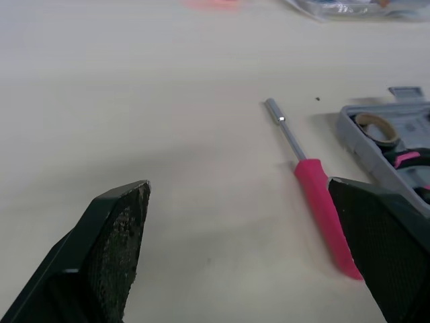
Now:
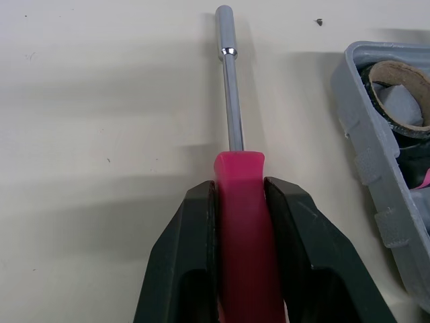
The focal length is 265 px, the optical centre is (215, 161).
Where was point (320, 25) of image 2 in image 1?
[319, 100]
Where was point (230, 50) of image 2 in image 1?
[281, 118]
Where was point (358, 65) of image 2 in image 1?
[349, 116]
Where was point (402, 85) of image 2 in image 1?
[372, 124]
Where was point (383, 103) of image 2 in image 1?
[366, 132]
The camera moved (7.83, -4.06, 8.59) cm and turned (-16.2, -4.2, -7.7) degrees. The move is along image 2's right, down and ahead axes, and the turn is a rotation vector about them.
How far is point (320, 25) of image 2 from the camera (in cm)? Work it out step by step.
In image 1: (319, 100)
Lens distortion: small
Without the rotation = (319, 100) rotated by (16.2, 4.2, 7.7) degrees = (369, 28)
Parallax in x = 369 - 320 = 49 px
Pixels from centre = 369 - 215 = 154 px
Depth = (focal length * move right - pixels from centre * move ahead) / parallax = (265 * 7.83 - 154 * 8.59) / 49 = (2074.95 - 1322.86) / 49 = 752.09 / 49 = 15.3 cm
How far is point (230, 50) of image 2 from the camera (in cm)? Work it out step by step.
In image 1: (281, 118)
Lens distortion: small
Without the rotation = (281, 118) rotated by (16.2, 4.2, 7.7) degrees = (320, 45)
Parallax in x = 320 - 230 = 90 px
Pixels from centre = 320 - 215 = 105 px
Depth = (focal length * move right - pixels from centre * move ahead) / parallax = (265 * 7.83 - 105 * 8.59) / 90 = (2074.95 - 901.95) / 90 = 1173 / 90 = 13.0 cm
